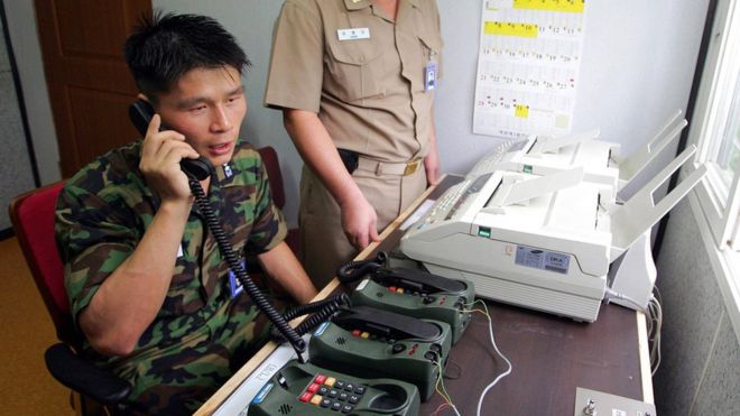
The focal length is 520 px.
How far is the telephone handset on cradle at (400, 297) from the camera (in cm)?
101.6
